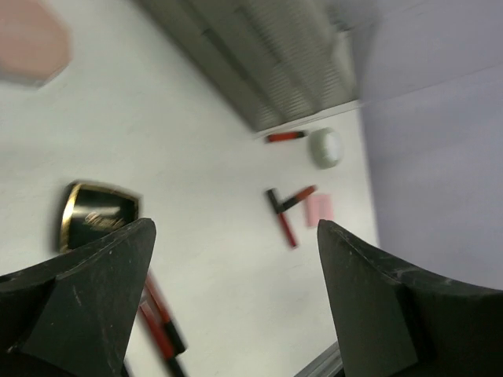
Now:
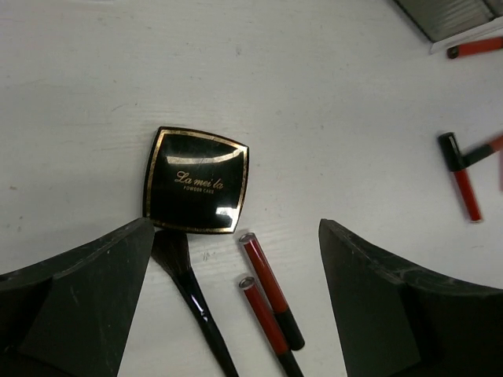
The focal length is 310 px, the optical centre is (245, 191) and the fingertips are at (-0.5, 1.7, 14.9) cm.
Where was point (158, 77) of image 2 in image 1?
[70, 145]
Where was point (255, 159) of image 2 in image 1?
[143, 207]
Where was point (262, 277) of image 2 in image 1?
[153, 294]
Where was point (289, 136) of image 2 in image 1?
[168, 190]
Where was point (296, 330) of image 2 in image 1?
[181, 335]
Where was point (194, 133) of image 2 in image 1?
[99, 187]
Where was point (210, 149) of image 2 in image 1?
[111, 200]
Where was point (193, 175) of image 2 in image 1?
[98, 219]
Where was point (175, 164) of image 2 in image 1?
[85, 210]
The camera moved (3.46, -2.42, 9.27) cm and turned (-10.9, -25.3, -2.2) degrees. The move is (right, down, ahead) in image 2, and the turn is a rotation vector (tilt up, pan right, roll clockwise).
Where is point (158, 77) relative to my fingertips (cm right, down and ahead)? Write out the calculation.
Same point in image 1: (70, 145)
Lens distortion: small
With the camera's turn undone = (70, 145) rotated by (10.9, 25.3, 2.2) degrees = (222, 88)
Parallax in x = 222 − 158 = 64 px
Pixels from centre = 222 − 245 = -23 px
Depth = (focal length × move right − pixels from centre × move ahead) ÷ parallax = (310 × 3.46 − (-23) × 9.27) ÷ 64 = (1072.6 − (-213.21)) ÷ 64 = 1285.81 ÷ 64 = 20.1 cm
Right of the camera = (x − centre x) × depth ÷ focal length = (158 − 245) × 20.1 ÷ 310 = -5.6 cm
Down from the camera = (y − centre y) × depth ÷ focal length = (77 − 191) × 20.1 ÷ 310 = -7.4 cm
From the fingertips = (right, down, depth) − fingertips = (-5.6, -7.4, 20.1) − (-0.5, 1.7, 14.9) = (-5.1, -9.1, 5.2) cm
Between the fingers? no
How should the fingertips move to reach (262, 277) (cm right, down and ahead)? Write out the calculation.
Same point in image 1: (153, 294)
Lens distortion: small
With the camera's turn undone = (153, 294) rotated by (10.9, 25.3, 2.2) degrees = (292, 228)
Parallax in y = 228 − 277 = -49 px
Pixels from centre = 228 − 191 = 37 px
Depth = (focal length × move down − pixels from centre × move ahead) ÷ parallax = (310 × (-2.42) − 37 × 9.27) ÷ (-49) = (-750.2 − 342.99) ÷ (-49) = -1093.19 ÷ (-49) = 22.3 cm
Right of the camera = (x − centre x) × depth ÷ focal length = (262 − 245) × 22.3 ÷ 310 = 1.2 cm
Down from the camera = (y − centre y) × depth ÷ focal length = (277 − 191) × 22.3 ÷ 310 = 6.2 cm
From the fingertips = (right, down, depth) − fingertips = (1.2, 6.2, 22.3) − (-0.5, 1.7, 14.9) = (1.7, 4.5, 7.4) cm
Between the fingers? no
